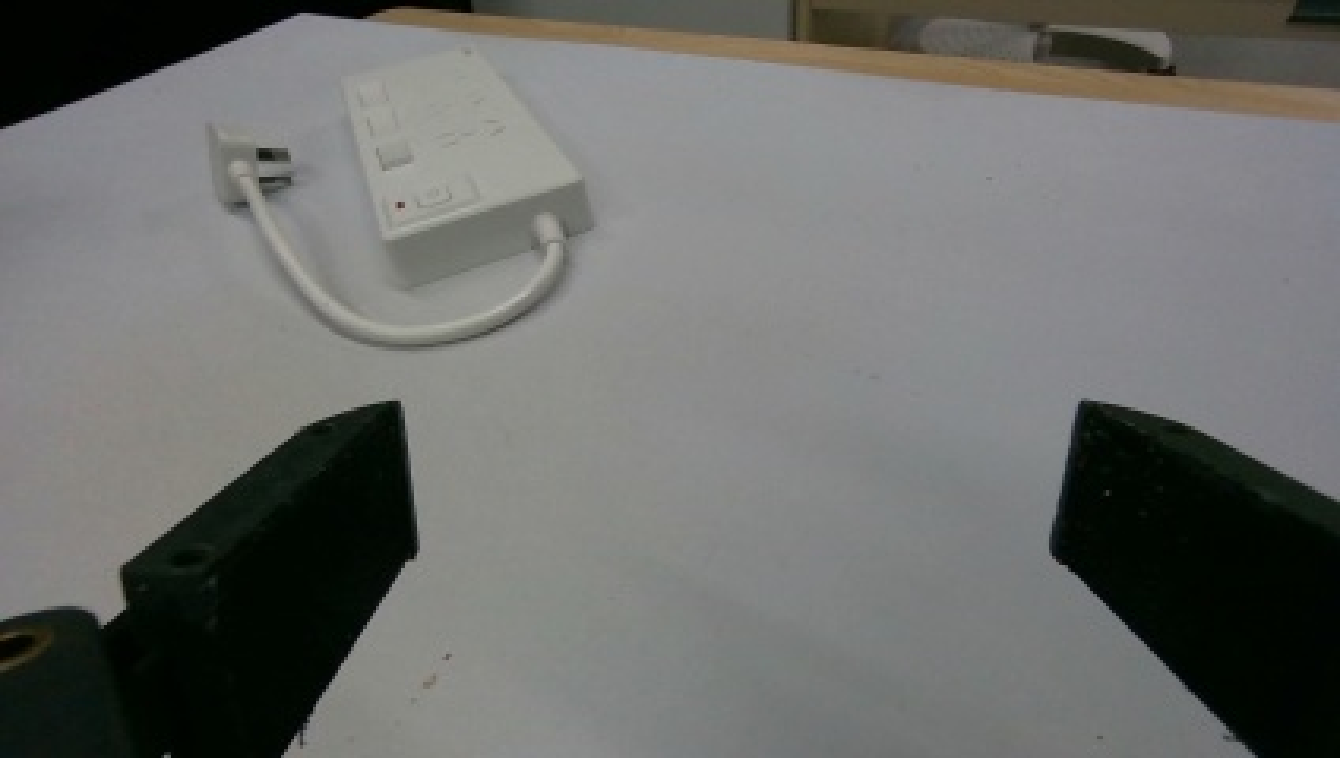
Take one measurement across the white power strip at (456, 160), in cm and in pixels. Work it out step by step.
Actual size ≈ 8.4 cm
Edges: (367, 185), (547, 136)
Size in the image = sqrt((547 - 367)^2 + (185 - 136)^2) = 187 px
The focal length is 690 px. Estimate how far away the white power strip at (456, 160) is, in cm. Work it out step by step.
Distance from the camera = focal length * actual size / size in the image = 690 * 8.4 / 187 = 31.0 cm
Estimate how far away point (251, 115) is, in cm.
45.8
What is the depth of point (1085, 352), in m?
0.218
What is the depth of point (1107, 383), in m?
0.207
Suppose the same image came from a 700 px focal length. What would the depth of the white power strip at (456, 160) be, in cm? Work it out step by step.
Distance from the camera = focal length * actual size / size in the image = 700 * 8.4 / 187 = 31.4 cm
